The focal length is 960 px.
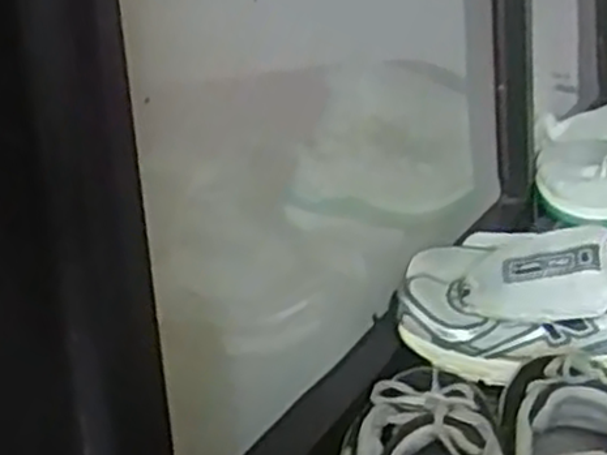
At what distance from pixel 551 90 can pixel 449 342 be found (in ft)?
5.441

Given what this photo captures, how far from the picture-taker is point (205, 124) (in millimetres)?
1336

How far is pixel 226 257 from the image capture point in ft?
2.722

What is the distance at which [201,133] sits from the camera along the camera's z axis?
1.338m

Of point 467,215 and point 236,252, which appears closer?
point 236,252

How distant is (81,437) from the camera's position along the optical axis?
1.285 ft

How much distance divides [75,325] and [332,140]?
0.964m

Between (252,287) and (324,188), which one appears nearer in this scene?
(252,287)

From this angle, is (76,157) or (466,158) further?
(466,158)

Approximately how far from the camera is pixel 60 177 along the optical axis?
1.190 ft

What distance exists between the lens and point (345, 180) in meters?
1.279

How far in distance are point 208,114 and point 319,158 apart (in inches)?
6.83

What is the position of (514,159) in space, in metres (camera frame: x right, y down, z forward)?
(0.272, -0.087, 1.227)

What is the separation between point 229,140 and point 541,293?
2.275ft

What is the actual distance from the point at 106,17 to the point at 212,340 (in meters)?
0.459

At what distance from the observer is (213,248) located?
826mm

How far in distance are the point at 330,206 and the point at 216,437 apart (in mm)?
557

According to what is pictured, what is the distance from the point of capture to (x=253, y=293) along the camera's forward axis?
83.2cm

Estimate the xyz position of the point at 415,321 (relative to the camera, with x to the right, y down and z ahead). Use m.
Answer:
(0.087, 0.073, 0.747)

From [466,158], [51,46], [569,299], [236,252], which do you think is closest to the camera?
[51,46]

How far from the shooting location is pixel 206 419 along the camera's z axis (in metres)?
0.765

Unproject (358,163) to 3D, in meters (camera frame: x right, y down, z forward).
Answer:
(0.074, -0.086, 1.287)

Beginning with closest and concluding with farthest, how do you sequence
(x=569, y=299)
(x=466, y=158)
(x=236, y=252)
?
(x=569, y=299)
(x=236, y=252)
(x=466, y=158)
